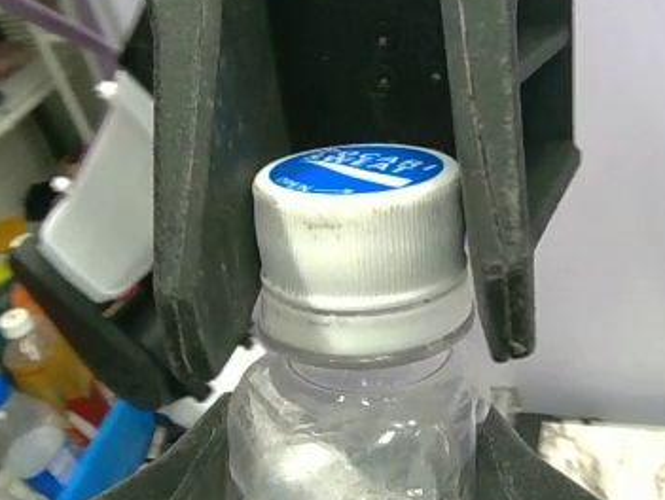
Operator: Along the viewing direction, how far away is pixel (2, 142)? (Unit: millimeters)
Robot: ~2848 millimeters
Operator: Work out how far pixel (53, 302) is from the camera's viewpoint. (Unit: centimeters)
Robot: ~42.0 centimeters
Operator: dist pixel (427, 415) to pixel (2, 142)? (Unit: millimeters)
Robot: ~3024 millimeters
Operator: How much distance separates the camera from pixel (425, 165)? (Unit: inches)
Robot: ~4.1 inches
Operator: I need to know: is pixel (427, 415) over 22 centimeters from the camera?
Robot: No
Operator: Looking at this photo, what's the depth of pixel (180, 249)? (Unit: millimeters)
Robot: ~87 millimeters
